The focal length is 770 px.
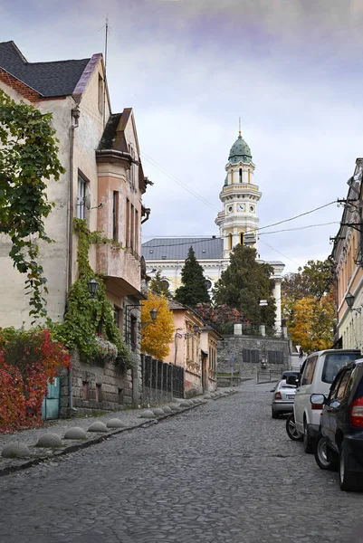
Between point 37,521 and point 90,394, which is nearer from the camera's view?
point 37,521

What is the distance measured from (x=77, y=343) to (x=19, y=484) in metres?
13.5

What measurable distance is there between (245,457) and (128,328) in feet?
60.5

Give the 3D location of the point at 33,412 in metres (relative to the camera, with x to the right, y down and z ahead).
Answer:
(-3.69, 3.50, 19.06)

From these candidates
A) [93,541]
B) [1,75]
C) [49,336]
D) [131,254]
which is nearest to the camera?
[93,541]

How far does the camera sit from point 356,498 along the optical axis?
8.18 meters

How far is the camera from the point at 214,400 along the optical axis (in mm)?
41625

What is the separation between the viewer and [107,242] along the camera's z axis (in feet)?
83.2

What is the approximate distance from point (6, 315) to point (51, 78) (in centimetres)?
865

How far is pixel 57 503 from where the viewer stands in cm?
772

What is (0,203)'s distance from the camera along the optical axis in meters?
11.0

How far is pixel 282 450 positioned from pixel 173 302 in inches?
1515

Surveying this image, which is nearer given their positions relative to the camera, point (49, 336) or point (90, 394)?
point (49, 336)

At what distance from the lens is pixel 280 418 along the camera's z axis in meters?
23.8

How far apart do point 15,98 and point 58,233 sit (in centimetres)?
443

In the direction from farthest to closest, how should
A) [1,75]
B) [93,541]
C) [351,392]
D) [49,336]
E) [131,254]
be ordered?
[131,254] → [1,75] → [49,336] → [351,392] → [93,541]

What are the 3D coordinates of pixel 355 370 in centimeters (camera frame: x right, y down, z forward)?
(203, 116, 898)

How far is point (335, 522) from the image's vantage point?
6.78 metres

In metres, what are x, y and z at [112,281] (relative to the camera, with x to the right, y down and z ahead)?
(-2.33, 0.32, 25.98)

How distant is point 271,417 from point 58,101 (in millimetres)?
11920

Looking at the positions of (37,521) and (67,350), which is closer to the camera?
(37,521)

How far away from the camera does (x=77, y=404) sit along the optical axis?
22.2m

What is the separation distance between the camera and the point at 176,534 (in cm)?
626
